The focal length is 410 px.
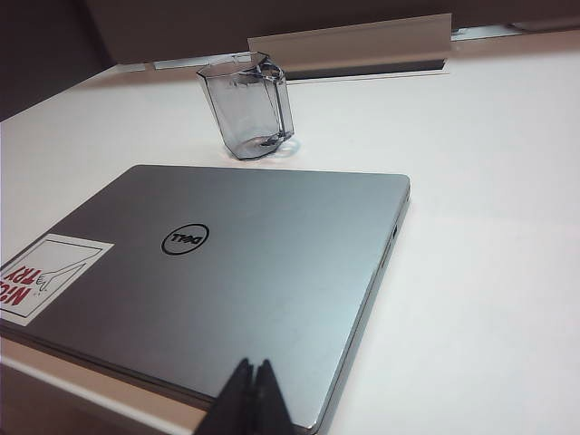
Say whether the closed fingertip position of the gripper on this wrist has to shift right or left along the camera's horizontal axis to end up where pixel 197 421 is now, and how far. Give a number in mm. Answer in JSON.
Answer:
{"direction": "left", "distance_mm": 41}

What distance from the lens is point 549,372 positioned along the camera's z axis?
21.1 cm

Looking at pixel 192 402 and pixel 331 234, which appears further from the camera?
pixel 331 234

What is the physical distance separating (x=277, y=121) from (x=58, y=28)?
31.44 inches

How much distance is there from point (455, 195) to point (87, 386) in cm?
30.1

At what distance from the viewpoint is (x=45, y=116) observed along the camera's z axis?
820 millimetres

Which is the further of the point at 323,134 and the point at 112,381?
the point at 323,134

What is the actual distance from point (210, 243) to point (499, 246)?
0.213m

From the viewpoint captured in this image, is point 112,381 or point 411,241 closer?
point 112,381

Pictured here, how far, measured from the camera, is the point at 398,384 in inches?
8.75

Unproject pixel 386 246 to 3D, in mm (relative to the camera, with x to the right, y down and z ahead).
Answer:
(64, 21, 288)

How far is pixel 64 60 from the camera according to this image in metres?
0.988

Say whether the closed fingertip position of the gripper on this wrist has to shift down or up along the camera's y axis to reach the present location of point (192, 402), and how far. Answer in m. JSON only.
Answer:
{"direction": "down", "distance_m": 0.061}

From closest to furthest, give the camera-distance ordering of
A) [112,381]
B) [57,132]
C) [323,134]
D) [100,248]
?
[112,381]
[100,248]
[323,134]
[57,132]

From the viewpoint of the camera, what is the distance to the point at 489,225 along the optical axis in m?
0.310

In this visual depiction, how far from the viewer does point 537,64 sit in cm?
53.8

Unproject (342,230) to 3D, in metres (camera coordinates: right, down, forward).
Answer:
(0.035, 0.011, 0.305)

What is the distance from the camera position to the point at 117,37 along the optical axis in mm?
955

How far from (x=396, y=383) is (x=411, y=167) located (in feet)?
0.754

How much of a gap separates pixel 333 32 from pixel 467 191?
469 millimetres

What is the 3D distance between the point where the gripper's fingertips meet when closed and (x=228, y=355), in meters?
0.145

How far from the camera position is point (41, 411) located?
283mm

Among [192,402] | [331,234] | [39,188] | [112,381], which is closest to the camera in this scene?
[192,402]

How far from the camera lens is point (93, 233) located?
1.223 feet

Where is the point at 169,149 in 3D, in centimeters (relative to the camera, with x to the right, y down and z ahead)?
(-16.9, -8.8, 55.1)

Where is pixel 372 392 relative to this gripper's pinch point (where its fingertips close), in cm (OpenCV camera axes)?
(5.0, 5.7, 12.5)

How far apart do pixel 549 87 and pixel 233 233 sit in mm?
409
